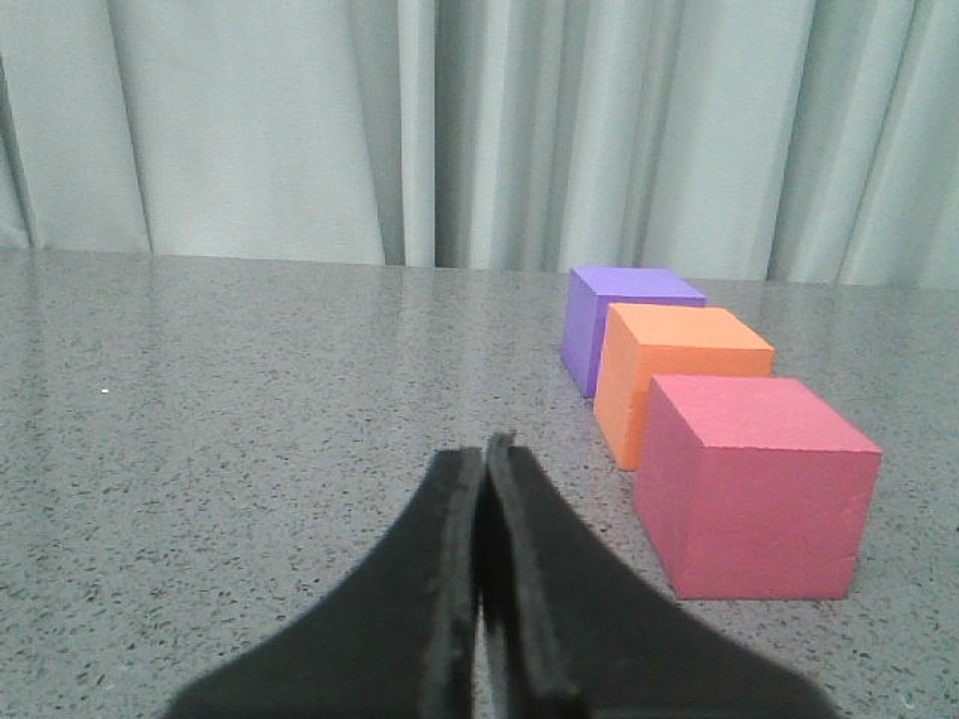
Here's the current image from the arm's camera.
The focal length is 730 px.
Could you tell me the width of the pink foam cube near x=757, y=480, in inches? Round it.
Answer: 3 in.
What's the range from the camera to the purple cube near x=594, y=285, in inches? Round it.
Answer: 16 in.
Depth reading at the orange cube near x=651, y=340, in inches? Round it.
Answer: 12 in.
